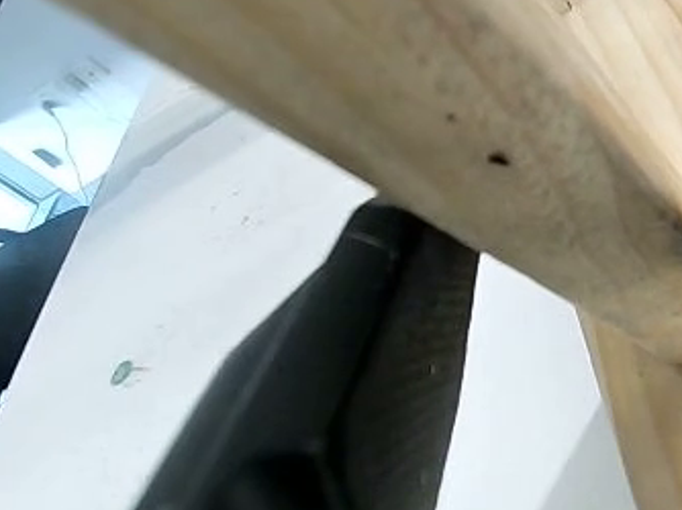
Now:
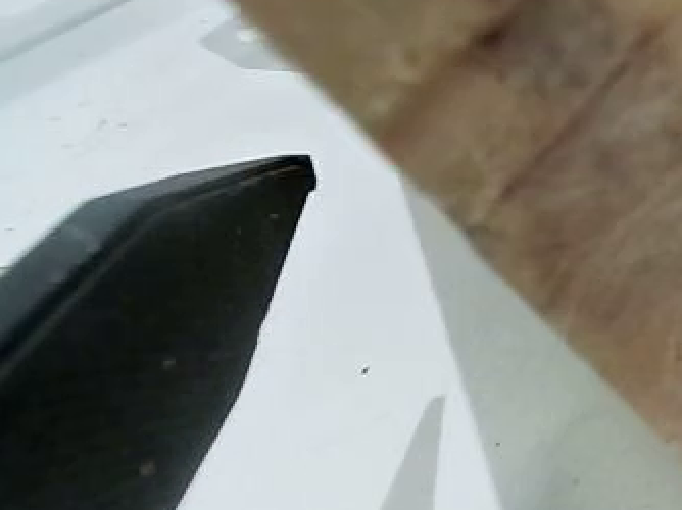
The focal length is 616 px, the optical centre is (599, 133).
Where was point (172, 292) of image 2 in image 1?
on the gripper
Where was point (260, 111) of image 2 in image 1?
hidden
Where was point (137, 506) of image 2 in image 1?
on the gripper
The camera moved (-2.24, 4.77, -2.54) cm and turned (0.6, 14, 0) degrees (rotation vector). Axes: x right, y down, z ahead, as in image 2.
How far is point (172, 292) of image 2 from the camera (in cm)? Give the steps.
Same point in image 1: it moves with the camera, so can't triangulate
Depth ≈ 6.9 cm
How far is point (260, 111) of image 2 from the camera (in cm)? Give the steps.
Same point in image 1: hidden, so can't triangulate
Depth ≈ 23.4 cm
